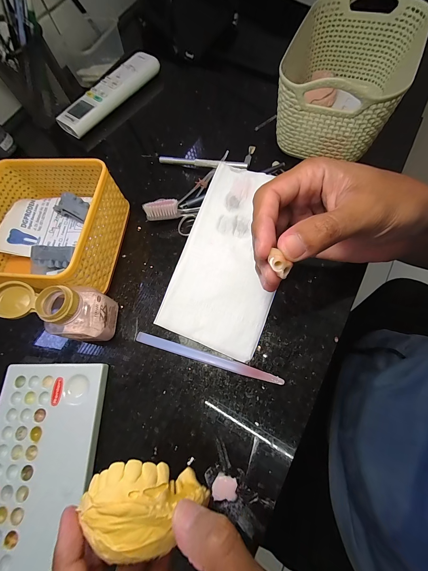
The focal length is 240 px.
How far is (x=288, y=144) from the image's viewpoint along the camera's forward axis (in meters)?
0.280

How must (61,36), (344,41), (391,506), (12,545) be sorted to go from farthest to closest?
(61,36)
(344,41)
(391,506)
(12,545)

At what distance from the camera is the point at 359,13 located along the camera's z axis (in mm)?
274

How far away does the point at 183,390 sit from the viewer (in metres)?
0.217

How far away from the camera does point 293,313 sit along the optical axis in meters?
0.232

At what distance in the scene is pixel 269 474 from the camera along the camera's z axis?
190mm

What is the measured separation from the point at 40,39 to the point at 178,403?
1.653 feet

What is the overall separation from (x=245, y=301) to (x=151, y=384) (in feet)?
0.382

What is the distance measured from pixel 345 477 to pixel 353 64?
54.7 centimetres

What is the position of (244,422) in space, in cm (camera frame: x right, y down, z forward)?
(2.5, 11.5, 20.3)

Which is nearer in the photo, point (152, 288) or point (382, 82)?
point (152, 288)

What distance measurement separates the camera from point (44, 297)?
190mm

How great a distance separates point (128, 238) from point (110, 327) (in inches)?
4.24

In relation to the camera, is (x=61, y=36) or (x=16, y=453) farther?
(x=61, y=36)

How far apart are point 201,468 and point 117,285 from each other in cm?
18.7

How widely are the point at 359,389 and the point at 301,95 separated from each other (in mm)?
373

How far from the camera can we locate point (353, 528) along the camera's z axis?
12.30 inches

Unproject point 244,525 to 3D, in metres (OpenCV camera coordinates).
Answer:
(0.022, 0.177, 0.179)

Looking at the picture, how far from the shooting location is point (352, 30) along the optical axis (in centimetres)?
28.8

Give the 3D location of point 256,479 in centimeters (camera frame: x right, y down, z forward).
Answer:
(3.3, 15.1, 18.9)

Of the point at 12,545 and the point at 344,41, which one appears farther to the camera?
the point at 344,41

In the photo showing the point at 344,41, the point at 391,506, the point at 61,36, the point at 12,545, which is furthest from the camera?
the point at 61,36

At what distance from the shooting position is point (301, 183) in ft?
0.516
